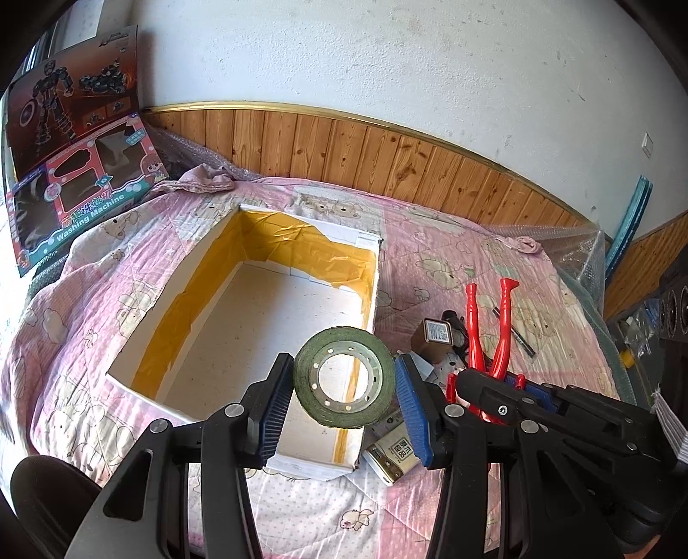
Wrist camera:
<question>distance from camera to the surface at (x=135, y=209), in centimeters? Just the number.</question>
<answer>44.3</answer>
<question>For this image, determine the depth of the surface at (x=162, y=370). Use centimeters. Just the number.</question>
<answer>24.9</answer>
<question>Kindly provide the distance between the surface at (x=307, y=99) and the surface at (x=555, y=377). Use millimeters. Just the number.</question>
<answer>876</answer>
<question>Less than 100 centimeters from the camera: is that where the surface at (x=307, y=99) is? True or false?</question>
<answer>true</answer>
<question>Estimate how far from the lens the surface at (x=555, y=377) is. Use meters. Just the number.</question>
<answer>0.401</answer>
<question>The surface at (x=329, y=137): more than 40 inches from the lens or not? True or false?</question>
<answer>false</answer>
